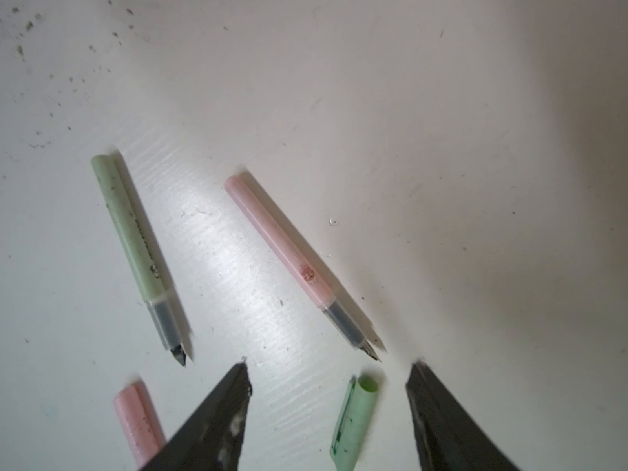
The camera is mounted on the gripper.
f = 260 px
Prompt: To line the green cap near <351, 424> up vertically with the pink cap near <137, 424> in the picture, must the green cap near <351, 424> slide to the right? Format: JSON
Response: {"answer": "no"}

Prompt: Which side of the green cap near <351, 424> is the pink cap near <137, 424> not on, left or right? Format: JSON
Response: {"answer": "right"}

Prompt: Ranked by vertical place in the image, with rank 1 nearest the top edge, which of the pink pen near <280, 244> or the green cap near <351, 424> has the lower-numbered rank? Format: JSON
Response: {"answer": "the pink pen"}

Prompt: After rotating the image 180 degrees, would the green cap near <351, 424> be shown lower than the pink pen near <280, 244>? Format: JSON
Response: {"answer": "no"}

